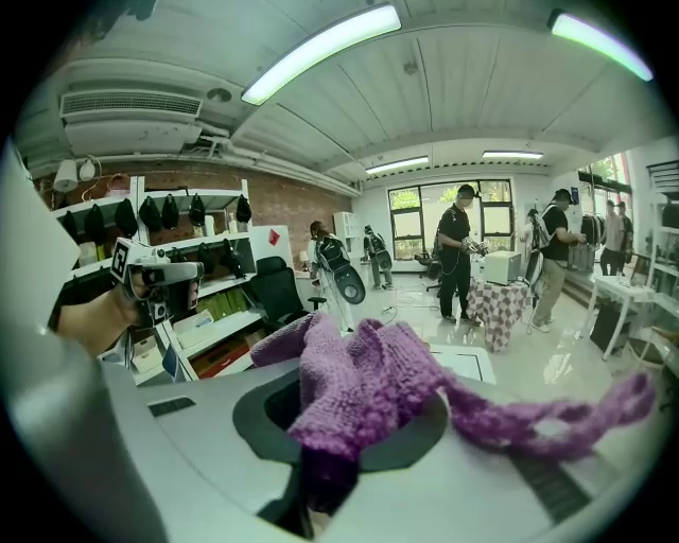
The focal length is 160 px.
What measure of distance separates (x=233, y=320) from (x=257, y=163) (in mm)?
2208

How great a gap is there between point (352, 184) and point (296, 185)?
2452 millimetres

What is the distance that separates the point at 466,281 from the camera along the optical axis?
5.987ft

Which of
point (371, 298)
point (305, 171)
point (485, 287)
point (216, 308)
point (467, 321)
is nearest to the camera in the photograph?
point (485, 287)

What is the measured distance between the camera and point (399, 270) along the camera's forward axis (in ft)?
16.442

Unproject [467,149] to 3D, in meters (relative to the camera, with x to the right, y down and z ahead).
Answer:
(2.783, -2.760, 2.473)

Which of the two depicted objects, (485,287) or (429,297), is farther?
(429,297)

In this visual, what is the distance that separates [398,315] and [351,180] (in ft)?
13.977

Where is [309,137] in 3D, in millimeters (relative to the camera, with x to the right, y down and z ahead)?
(-533, -2274, 2188)

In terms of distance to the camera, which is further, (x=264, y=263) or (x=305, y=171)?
(x=305, y=171)

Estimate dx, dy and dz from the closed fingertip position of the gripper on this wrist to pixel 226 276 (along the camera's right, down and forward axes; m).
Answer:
(-1.397, -0.022, 1.626)

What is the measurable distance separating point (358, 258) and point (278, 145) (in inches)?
120.36

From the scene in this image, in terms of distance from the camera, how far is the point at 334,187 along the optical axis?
12.743 ft

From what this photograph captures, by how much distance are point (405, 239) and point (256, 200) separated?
4.469 metres

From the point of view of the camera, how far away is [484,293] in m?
1.314

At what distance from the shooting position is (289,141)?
220.8 centimetres

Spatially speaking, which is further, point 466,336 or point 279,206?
point 279,206

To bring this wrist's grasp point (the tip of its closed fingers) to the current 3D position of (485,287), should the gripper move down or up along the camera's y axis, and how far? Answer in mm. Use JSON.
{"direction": "down", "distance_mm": 90}

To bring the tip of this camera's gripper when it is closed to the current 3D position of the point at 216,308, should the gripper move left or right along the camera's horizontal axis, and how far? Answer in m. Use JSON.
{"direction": "left", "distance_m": 1.386}

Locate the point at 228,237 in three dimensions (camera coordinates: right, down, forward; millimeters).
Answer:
(-1108, -362, 1380)

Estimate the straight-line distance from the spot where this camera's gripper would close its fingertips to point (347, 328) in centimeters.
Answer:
233.3

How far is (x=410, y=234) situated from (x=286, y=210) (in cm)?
388.8

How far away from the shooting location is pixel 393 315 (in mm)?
2562

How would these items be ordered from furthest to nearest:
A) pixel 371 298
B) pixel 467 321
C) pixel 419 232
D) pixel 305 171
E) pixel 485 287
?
1. pixel 419 232
2. pixel 371 298
3. pixel 305 171
4. pixel 467 321
5. pixel 485 287

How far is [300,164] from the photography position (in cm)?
317.7

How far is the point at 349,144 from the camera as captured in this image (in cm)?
254.8

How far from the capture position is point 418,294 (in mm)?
3233
